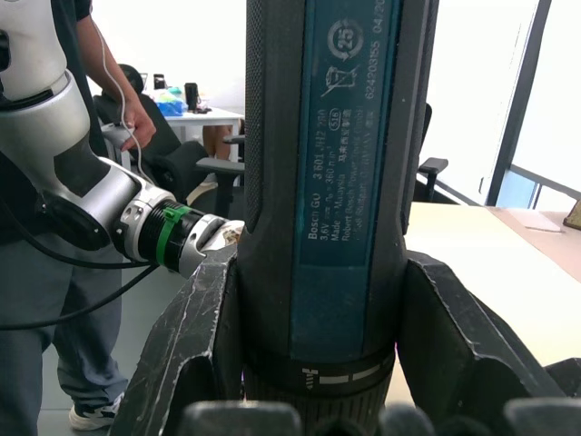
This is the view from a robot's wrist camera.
Does the person @ (138, 120) sit beyond the 100 cm mark from the camera?
(A) No
(B) Yes
Answer:
A
Determine the distance from the person @ (138, 120) to the surface at (419, 97).
(A) 24.7 cm
(B) 81.5 cm
(C) 44.8 cm
Answer:
B
Can you measure the handle @ (328, 183) to the surface at (347, 395)?
(A) 22.2 cm
(B) 2.2 cm
(C) 4.7 cm
(D) 10.2 cm
Answer:
C
Find the distance between the handle @ (328, 183) and the camera.
(A) 11.1 cm
(B) 6.4 cm
Answer:
B
Say the depth of the surface at (413, 253).
(A) 8.4 cm
(B) 23.2 cm
(C) 38.6 cm
(D) 14.0 cm
Answer:
A
What's the distance from my viewpoint to the surface at (347, 395)?
(A) 4.6 cm
(B) 2.7 cm
(C) 7.8 cm
Answer:
C
